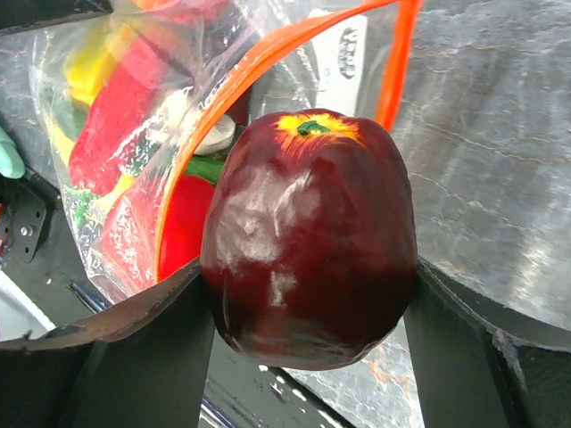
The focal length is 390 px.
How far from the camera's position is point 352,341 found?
10.8cm

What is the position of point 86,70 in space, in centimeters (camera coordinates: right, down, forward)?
(-12.5, -9.0, 25.2)

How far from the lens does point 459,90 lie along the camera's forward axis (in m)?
0.213

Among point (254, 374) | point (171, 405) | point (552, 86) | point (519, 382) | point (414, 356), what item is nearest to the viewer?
point (519, 382)

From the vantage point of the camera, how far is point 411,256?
4.47 inches

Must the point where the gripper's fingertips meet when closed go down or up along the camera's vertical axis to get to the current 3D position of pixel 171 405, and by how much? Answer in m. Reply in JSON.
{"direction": "down", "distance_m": 0.029}

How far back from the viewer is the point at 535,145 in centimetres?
19.5

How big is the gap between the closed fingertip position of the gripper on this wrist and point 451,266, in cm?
11.1

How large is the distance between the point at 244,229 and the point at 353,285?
33 millimetres

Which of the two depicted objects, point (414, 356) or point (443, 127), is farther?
point (443, 127)

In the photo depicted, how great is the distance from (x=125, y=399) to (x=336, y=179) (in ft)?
0.214

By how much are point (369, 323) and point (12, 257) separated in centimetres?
44.3

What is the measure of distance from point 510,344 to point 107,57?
0.870 feet

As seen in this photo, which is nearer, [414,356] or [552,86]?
[414,356]

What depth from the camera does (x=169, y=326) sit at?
93 mm

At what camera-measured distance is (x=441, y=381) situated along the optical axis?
95 millimetres

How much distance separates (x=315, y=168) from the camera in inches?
3.85

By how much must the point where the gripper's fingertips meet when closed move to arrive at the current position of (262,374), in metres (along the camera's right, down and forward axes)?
(-0.026, 0.099, 0.132)

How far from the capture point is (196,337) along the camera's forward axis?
0.114 meters

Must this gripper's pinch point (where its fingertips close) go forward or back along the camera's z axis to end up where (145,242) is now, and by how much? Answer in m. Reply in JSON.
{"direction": "forward", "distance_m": 0.046}

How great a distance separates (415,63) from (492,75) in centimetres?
4.4

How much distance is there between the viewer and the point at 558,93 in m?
0.190

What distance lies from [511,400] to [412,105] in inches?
7.70

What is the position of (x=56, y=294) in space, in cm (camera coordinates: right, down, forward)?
(-22.2, 7.9, 39.1)

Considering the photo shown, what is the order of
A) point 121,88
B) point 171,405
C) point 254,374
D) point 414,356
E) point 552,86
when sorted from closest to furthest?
point 171,405, point 414,356, point 552,86, point 121,88, point 254,374

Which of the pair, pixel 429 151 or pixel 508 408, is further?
pixel 429 151

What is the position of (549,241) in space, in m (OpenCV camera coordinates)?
(0.140, 0.014, 0.193)
